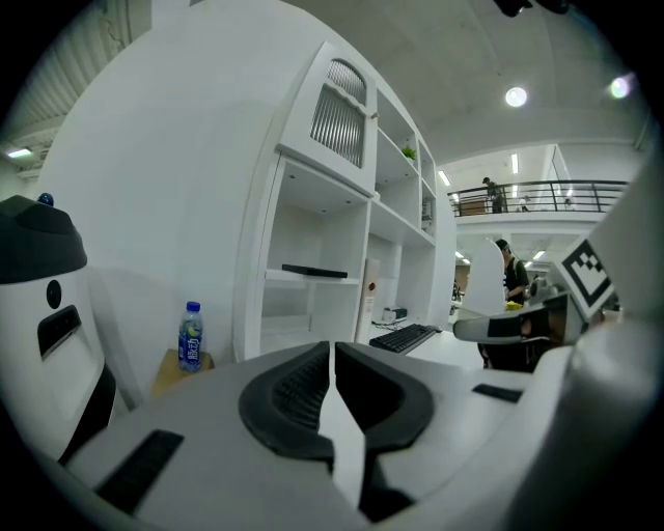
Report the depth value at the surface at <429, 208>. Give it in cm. About 89.0 centimetres.
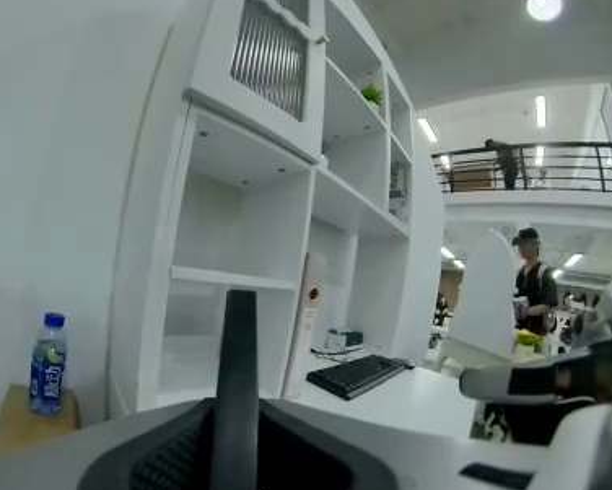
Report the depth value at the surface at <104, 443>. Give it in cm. About 4.2 centimetres.
